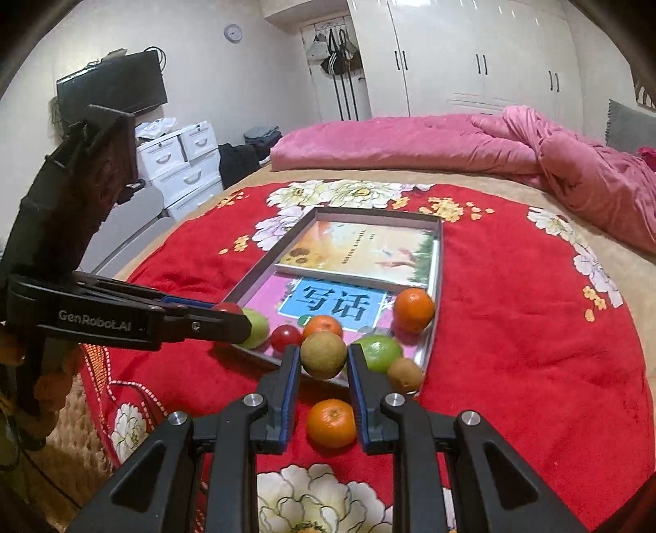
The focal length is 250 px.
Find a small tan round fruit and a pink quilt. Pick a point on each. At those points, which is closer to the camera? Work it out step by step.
Small tan round fruit: at (324, 348), depth ~ 11.2 cm
Pink quilt: at (420, 139), depth ~ 63.3 cm
Depths: 11.2 < 63.3
Closer to the camera: small tan round fruit
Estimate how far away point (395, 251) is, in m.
0.341
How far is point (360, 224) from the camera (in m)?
0.410
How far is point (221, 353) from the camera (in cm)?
25.9
